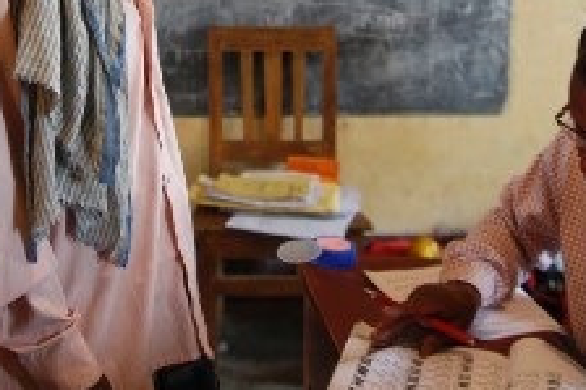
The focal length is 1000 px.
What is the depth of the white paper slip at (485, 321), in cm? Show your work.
Edge pixels: (364, 275), (564, 332)
True size ≈ 31.3 cm
Size in pixels = √((564 − 364)² + (332 − 275)²) = 208 px
Distance = focal length × true size ÷ size in pixels = 1000 × 31.3 ÷ 208 = 150.5 cm
